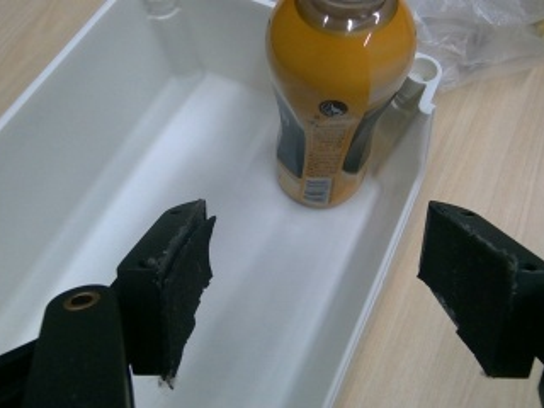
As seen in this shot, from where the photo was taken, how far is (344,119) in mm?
152

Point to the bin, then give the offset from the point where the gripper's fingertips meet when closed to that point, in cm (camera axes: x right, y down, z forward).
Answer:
[50, 179], offset (-14.9, -2.3, 11.6)

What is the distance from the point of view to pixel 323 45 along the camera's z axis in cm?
12.8

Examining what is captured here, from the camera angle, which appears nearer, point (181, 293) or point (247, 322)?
point (181, 293)

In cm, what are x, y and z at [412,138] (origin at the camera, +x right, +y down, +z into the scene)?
(7.8, -3.7, 20.3)

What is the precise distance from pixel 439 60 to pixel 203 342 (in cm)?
23.6

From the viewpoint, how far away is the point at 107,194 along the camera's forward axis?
0.262m

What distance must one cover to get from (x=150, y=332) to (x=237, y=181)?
0.193m

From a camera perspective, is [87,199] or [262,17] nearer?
[262,17]

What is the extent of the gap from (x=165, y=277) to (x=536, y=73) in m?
0.329

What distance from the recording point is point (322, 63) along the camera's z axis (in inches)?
5.17

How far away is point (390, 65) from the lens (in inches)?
5.21

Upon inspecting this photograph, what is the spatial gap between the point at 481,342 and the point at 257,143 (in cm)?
21.4

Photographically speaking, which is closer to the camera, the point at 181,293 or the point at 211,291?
the point at 181,293

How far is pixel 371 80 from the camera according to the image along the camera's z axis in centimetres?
13.4

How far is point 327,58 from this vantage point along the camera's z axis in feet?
0.426

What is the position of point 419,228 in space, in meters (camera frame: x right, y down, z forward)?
(0.098, 0.016, 0.242)

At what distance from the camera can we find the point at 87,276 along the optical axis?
24.4cm

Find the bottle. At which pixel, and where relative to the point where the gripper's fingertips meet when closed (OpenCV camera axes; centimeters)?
(340, 94), offset (1.2, -4.9, 2.4)
